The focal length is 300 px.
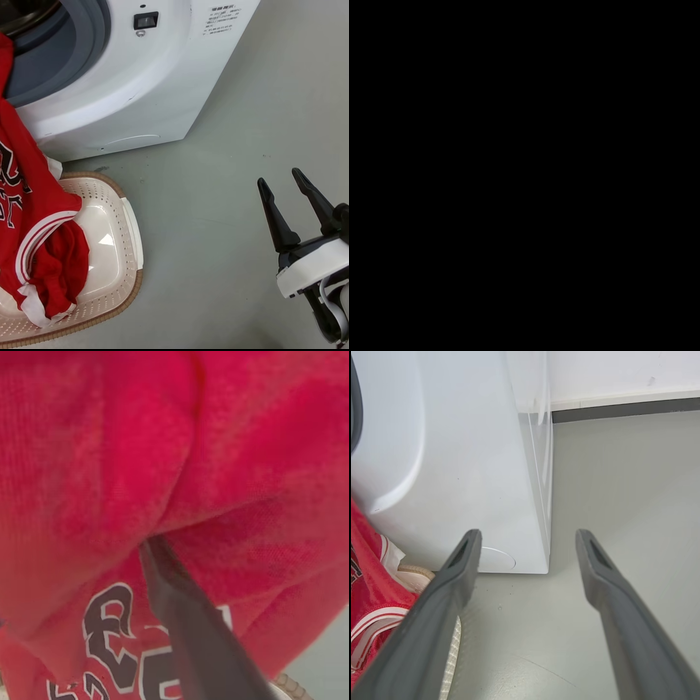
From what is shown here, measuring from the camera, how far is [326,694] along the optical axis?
1.466 feet

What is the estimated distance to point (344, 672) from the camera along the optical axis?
465mm

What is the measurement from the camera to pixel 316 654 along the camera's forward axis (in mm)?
459

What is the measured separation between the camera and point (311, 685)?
44.4 cm
